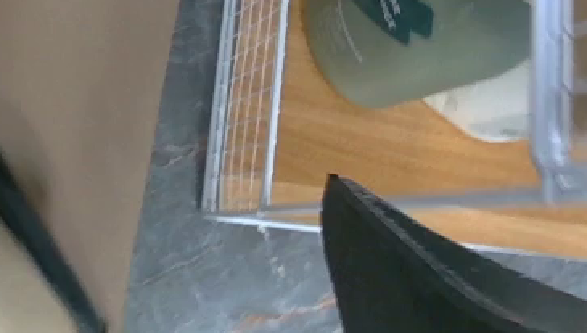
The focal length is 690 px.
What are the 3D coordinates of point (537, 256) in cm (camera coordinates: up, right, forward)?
(-5.4, 14.6, 46.2)

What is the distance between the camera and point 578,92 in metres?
0.16

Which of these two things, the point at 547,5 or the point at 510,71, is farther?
the point at 510,71

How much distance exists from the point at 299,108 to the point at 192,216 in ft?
0.28

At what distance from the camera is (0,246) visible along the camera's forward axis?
0.485ft

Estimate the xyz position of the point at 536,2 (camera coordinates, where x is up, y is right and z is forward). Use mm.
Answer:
(37, 54, 165)

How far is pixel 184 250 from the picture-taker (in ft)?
1.22

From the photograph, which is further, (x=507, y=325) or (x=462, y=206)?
(x=462, y=206)

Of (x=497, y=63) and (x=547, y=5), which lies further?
(x=497, y=63)

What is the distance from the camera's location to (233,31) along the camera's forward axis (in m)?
0.38

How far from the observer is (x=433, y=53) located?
0.32 m

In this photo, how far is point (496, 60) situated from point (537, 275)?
0.20 metres

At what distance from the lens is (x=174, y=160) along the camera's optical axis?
0.37 metres

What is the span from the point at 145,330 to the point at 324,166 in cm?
13.1

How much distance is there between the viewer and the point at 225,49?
0.38 meters

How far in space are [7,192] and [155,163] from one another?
0.797ft

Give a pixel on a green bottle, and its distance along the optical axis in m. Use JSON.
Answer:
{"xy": [420, 0], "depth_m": 0.301}

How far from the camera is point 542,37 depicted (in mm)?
164
